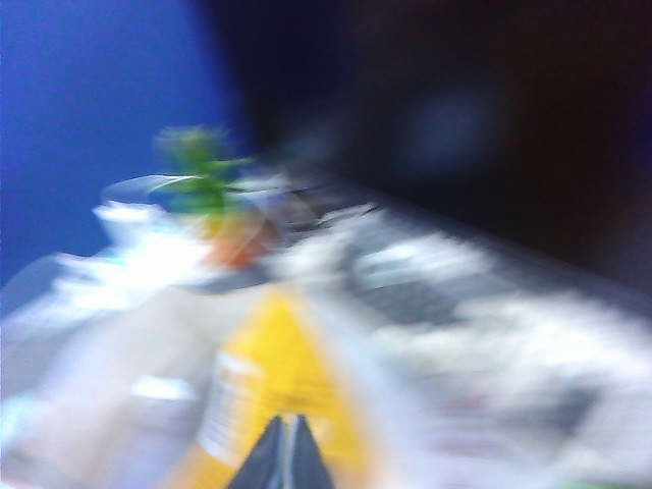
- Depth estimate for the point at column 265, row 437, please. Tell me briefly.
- Along the camera's viewing axis, the point at column 265, row 437 is 3.4 in out.
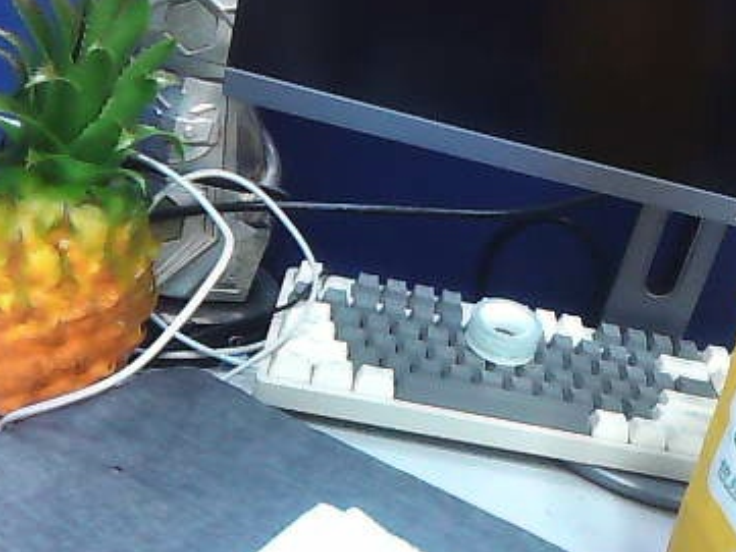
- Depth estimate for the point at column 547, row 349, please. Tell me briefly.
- Along the camera's viewing axis, the point at column 547, row 349 is 23.2 in out.
